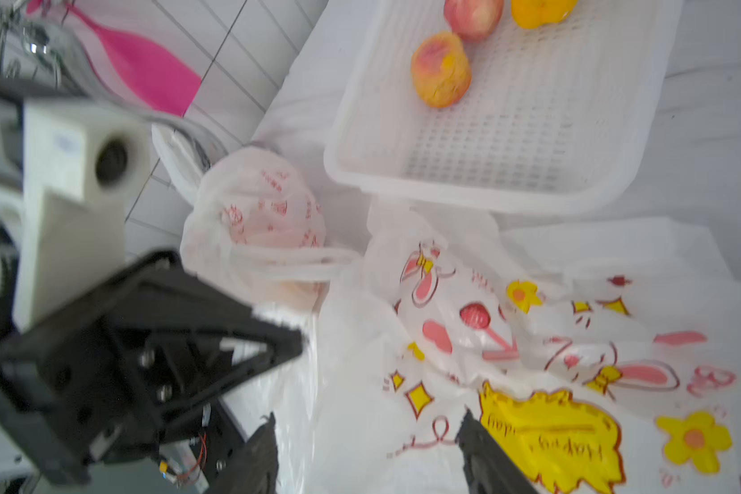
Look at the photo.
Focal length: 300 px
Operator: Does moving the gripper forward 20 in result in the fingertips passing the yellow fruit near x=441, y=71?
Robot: yes
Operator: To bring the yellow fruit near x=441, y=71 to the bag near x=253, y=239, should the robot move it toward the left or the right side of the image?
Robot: left
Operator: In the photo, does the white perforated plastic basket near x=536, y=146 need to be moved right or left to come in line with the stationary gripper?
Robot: left
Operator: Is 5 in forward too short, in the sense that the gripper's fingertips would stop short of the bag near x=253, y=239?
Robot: yes
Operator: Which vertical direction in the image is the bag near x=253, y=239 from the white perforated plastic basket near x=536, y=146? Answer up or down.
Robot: down
